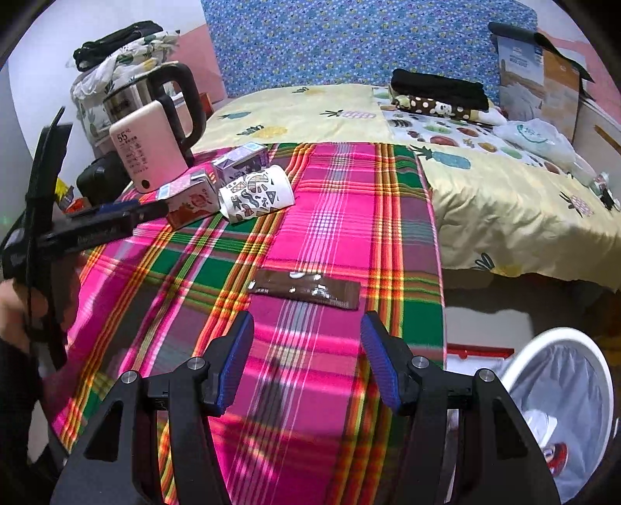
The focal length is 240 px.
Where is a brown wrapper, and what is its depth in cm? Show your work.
Position in the image: (306, 289)
Opposite edges: (254, 277), (359, 296)
Span in pixels = sqrt((359 - 254)**2 + (296 - 277)**2) = 107 px
Actual span ~ 9.2 cm
Distance from the camera = focal length * actual span / span in pixels = 240 * 9.2 / 107 = 20.6 cm
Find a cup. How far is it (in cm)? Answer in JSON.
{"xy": [255, 194], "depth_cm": 26.2}
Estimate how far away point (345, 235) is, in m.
0.236
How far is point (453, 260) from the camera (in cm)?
49.2
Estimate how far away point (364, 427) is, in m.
0.123
